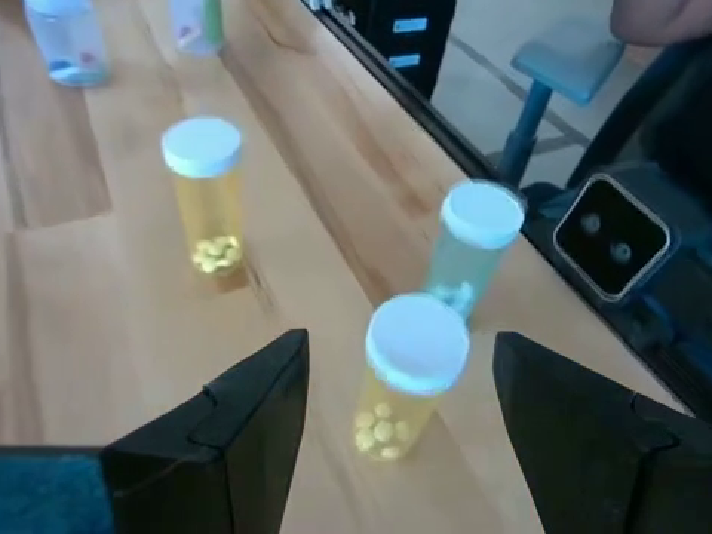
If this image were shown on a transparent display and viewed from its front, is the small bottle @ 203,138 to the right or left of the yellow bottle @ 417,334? left
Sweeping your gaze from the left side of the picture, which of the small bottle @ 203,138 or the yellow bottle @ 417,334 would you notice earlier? the small bottle
